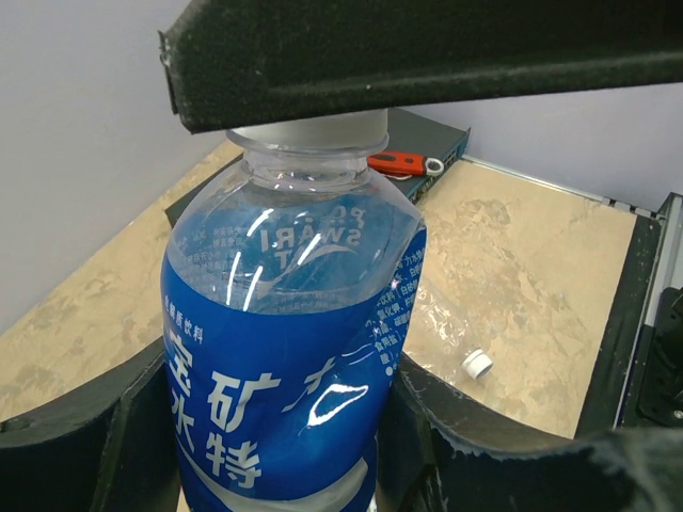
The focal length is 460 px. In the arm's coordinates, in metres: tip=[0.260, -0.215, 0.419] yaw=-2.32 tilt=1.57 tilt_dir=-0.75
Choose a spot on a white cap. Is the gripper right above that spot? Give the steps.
White cap: pixel (347, 130)
Going straight down, the gripper lands at: (281, 334)
Gap right in the picture ≈ 0.023 m
Gap up in the picture ≈ -0.007 m (measured parallel to the ground, though from here the point appears above the landing spot)
Picture right, in the arm's axes = (cos(yaw), sin(yaw)) = (cos(-2.32), sin(-2.32)) = (-0.681, -0.732)
Picture up, in the arm's axes = (-sin(yaw), cos(yaw)) = (0.732, -0.681)
Move = gap right × picture right + gap up × picture up = 0.023 × (-0.681, -0.732) + (-0.007) × (0.732, -0.681) = (-0.021, -0.012) m
Target = tip + move = (0.260, -0.215) + (-0.021, -0.012) = (0.239, -0.227) m
Length of the move = √((-0.021)² + (-0.012)²) = 0.024 m
Lined up (within 0.02 m)? 0.024 ≥ 0.02, so no
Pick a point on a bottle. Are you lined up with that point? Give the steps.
Bottle: pixel (290, 272)
Going straight down, the gripper lands at: (281, 334)
Gap right in the picture ≈ 0.011 m
Gap up in the picture ≈ -0.027 m (measured parallel to the ground, though from here the point appears above the landing spot)
Picture right, in the arm's axes = (cos(yaw), sin(yaw)) = (cos(-2.32), sin(-2.32)) = (-0.681, -0.732)
Picture up, in the arm's axes = (-sin(yaw), cos(yaw)) = (0.732, -0.681)
Move = gap right × picture right + gap up × picture up = 0.011 × (-0.681, -0.732) + (-0.027) × (0.732, -0.681) = (-0.027, 0.010) m
Target = tip + move = (0.260, -0.215) + (-0.027, 0.010) = (0.233, -0.205) m
Length of the move = √((-0.027)² + 0.010²) = 0.029 m
Lined up (within 0.02 m)? 0.029 ≥ 0.02, so no
